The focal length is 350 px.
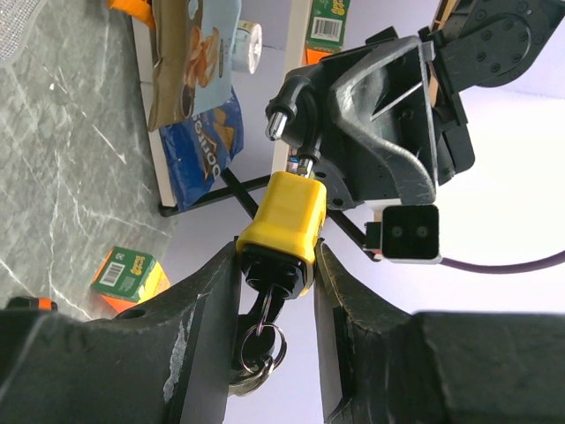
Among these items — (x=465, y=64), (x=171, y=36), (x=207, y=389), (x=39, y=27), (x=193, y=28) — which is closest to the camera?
(x=207, y=389)

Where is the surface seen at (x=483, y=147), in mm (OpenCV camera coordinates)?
(505, -161, 895)

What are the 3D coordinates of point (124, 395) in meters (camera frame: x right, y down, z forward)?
(-0.025, 0.028, 0.052)

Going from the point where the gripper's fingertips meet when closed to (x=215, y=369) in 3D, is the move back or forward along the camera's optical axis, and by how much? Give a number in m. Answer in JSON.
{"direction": "back", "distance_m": 0.052}

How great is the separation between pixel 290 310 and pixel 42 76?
1.838 feet

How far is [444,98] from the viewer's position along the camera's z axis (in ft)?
0.892

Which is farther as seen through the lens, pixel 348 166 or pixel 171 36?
pixel 171 36

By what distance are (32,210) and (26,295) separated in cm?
9.9

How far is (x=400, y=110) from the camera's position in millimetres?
197

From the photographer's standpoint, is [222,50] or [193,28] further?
[222,50]

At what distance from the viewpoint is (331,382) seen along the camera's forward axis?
0.275 feet

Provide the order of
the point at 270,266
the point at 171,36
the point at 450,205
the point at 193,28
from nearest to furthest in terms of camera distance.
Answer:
the point at 270,266
the point at 171,36
the point at 193,28
the point at 450,205

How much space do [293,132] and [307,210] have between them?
5.0 cm

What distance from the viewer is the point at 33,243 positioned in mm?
379

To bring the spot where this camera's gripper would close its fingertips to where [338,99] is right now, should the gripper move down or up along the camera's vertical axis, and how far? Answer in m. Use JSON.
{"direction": "up", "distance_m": 0.062}

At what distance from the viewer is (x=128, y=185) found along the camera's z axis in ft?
1.774

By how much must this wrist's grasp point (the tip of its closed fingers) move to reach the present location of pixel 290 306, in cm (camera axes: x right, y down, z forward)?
(0.7, 18.1, 56.6)

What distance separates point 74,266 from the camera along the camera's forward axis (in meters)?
0.458

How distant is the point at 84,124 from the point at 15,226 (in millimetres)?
139

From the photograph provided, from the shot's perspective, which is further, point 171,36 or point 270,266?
point 171,36

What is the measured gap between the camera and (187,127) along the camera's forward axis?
0.580 metres

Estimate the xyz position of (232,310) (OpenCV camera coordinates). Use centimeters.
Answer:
(-2.0, 3.5, 12.3)

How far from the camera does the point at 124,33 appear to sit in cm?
44.8

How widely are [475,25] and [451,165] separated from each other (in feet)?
0.357

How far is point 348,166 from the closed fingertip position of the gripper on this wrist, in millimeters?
96

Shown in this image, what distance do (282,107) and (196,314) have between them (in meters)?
0.097

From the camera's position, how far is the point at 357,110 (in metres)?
0.152
